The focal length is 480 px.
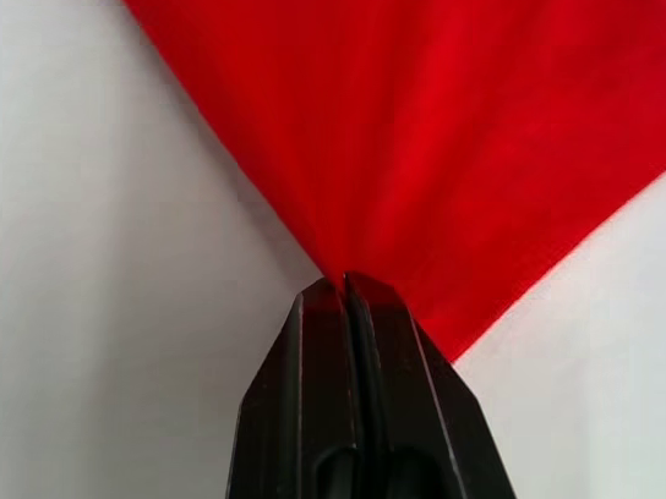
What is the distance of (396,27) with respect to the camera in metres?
0.114

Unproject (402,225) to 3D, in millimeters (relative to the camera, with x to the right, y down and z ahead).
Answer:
(14, -5, 101)

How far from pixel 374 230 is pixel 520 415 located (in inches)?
1.85

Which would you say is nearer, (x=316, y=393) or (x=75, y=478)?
(x=316, y=393)

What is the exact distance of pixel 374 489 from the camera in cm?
6.0

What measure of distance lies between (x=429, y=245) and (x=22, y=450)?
0.095 m

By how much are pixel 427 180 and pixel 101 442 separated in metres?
0.087

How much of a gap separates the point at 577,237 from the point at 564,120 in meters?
0.028

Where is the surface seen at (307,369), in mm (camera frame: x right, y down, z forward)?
(-3, 16, 63)

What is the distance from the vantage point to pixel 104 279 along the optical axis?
10.3cm

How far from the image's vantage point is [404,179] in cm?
10.4

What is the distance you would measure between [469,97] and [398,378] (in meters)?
0.076

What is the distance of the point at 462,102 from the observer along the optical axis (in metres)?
0.112

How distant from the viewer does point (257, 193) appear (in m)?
0.101

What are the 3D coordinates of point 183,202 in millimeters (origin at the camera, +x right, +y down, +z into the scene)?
(-33, -10, 105)

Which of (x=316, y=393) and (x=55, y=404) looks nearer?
(x=316, y=393)

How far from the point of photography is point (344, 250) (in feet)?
0.327

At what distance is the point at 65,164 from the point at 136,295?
0.036 metres

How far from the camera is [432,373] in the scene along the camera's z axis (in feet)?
0.214

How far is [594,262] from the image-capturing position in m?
0.102

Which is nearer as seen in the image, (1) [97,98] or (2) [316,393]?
(2) [316,393]
